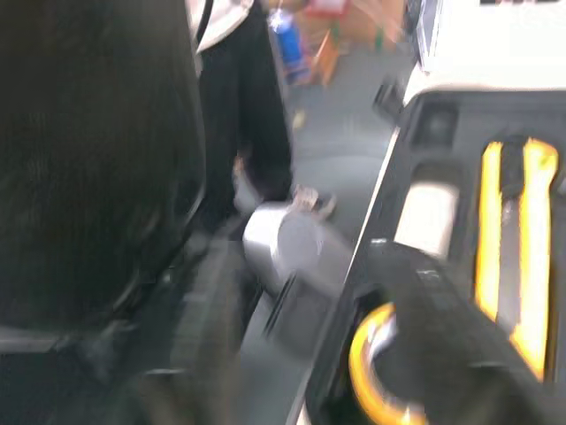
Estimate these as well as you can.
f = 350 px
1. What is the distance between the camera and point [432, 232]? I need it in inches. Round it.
8 inches
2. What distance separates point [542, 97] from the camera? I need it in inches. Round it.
9 inches
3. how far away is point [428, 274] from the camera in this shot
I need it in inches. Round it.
3 inches
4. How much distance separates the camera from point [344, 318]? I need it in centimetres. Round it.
16 centimetres
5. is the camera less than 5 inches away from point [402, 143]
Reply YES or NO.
NO
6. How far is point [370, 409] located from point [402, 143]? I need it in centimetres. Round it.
17 centimetres
